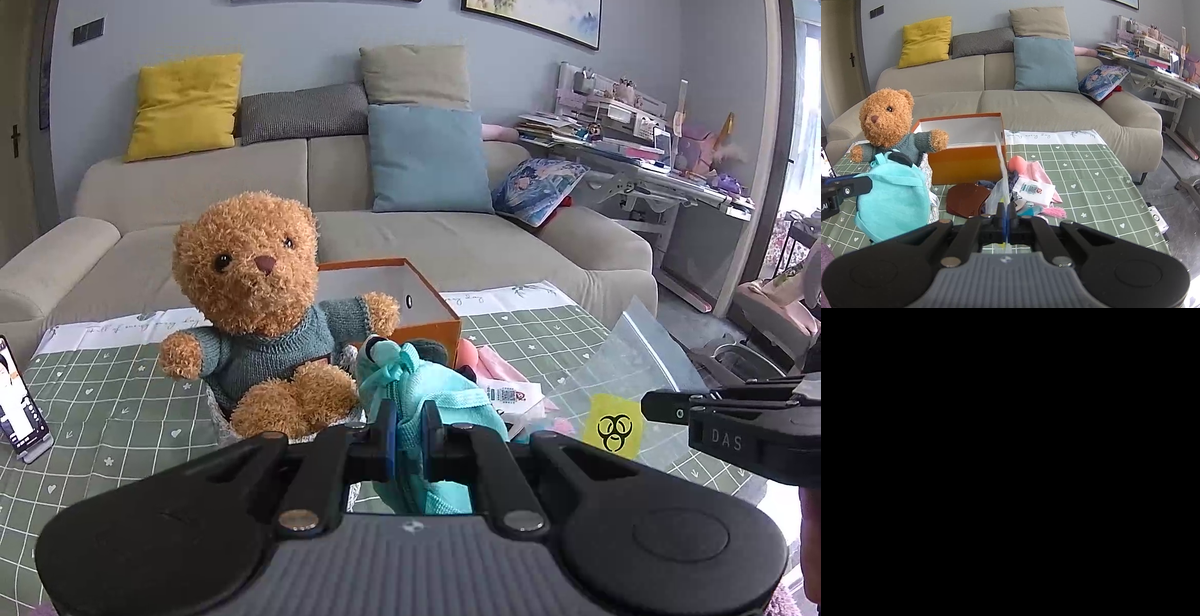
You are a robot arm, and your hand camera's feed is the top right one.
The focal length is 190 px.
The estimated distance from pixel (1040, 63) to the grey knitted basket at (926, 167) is 108.3 centimeters.
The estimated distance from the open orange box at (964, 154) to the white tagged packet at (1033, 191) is 18.7 centimeters.
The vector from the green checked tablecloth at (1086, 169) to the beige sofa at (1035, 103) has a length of 52.4 centimeters.
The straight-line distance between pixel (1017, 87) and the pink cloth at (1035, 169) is 78.6 centimeters.
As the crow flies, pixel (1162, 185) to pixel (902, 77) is 208.2 centimeters.
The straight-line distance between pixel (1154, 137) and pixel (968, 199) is 97.2 centimeters.
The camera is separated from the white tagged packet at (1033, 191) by 44.5 centimeters.
